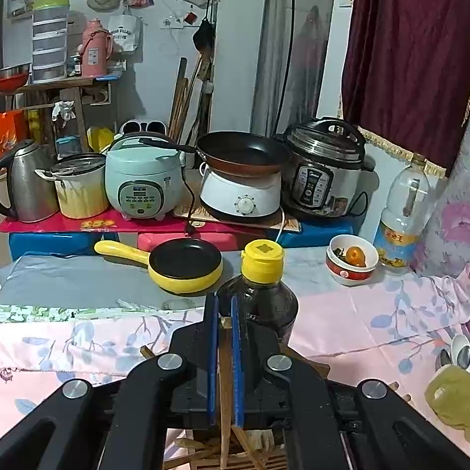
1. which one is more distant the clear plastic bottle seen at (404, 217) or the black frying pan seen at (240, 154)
The black frying pan lies farther out.
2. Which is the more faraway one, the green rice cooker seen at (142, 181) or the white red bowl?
That would be the green rice cooker.
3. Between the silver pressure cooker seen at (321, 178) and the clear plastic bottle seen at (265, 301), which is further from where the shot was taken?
That would be the silver pressure cooker.
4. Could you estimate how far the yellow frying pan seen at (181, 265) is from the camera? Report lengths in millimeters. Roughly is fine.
597 millimeters from the camera.
